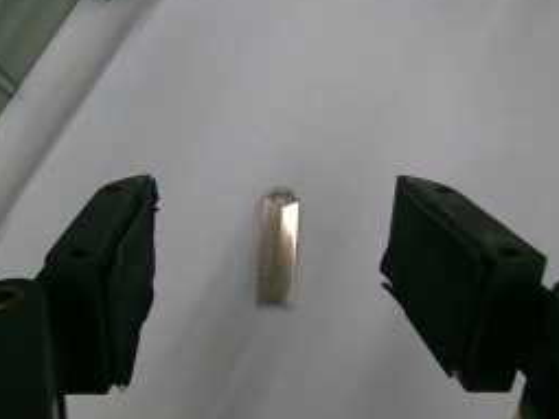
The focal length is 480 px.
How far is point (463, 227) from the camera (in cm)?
8.1
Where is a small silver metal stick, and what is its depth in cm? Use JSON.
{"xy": [277, 248], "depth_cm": 15.8}
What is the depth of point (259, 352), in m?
0.16
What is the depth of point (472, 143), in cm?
17.0
